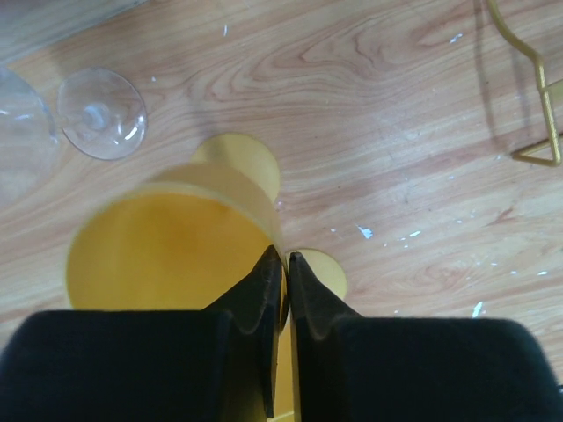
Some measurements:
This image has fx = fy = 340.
Q1. How much distance lies between the spot at (24, 252) and the spot at (482, 290), point to point (centimeters)? Roughly is fine. Spell it out.
A1. Forty-two centimetres

Q2. Depth reading at the spot at (406, 184) (centimeters)? Roughly is fine. Spell it out.
A2. Twenty-eight centimetres

Q3. Range to the spot at (277, 130) (centimeters)? Roughly is fine. Spell it out.
A3. Twenty-seven centimetres

Q4. Find the distance between the spot at (24, 252) and the camera. Measure in centimeters. Roughly is fine. Spell it out.
A4. Thirty centimetres

Q5. Between the spot at (288, 28) and the spot at (482, 290), which is at greater depth?
A5. The spot at (482, 290)

Q6. distance from camera to the spot at (528, 200) (centimeters)? Roughly is fine. Spell it out.
A6. Twenty-eight centimetres

Q7. The spot at (146, 269) is less than 30 centimetres from camera, true?
A7. Yes

Q8. How far is the spot at (406, 184) located from the spot at (528, 200) (centimeters)? Roughly is fine. Spell it out.
A8. Ten centimetres

